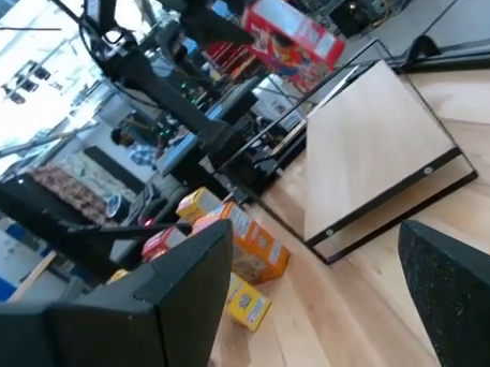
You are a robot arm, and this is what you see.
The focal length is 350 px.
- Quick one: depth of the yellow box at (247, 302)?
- 17.2 in
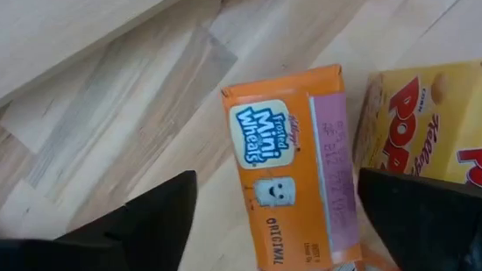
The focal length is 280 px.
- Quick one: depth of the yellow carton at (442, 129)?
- 4.0 in
